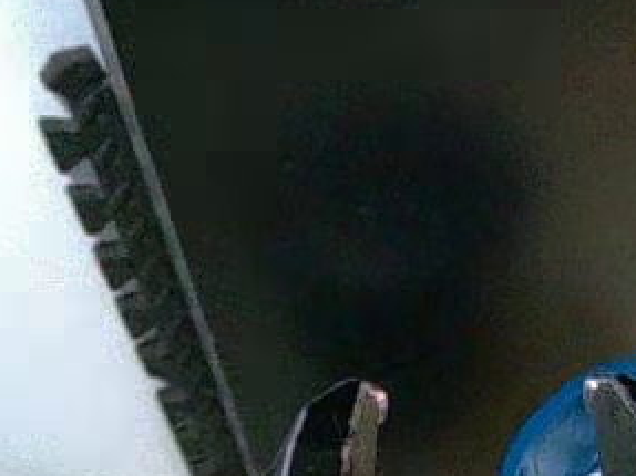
Operator: How far off is the surface at column 218, row 102 from the surface at column 25, row 304?
A) 127 millimetres B) 247 millimetres C) 480 millimetres D) 65 millimetres
Robot: B
Operator: Find the distance between the surface at column 271, row 83 and the surface at column 601, row 408.
A) 250 millimetres B) 174 millimetres C) 357 millimetres D) 122 millimetres
Robot: C
Operator: depth from camera for the surface at column 25, row 304
A) 613 millimetres B) 1095 millimetres C) 1955 millimetres
Robot: A
